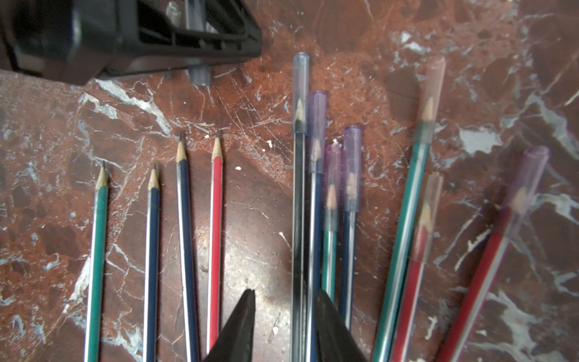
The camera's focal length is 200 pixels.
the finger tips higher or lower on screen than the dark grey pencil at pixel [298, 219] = Lower
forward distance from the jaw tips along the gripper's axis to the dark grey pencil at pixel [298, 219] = 0.037 m
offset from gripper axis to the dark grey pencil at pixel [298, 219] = Right 0.008 m and up 0.015 m
